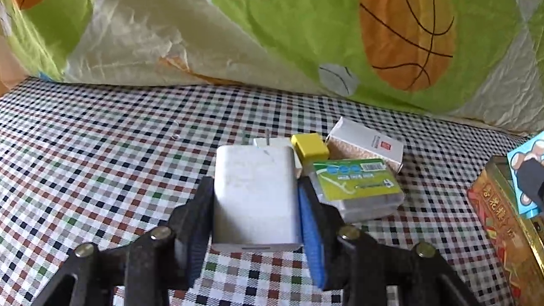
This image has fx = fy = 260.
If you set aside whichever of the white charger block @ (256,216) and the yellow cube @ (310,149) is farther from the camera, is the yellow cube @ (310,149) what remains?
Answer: no
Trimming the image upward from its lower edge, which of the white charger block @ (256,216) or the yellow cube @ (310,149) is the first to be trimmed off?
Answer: the white charger block
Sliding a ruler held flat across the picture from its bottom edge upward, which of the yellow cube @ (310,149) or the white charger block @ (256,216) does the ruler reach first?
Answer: the white charger block
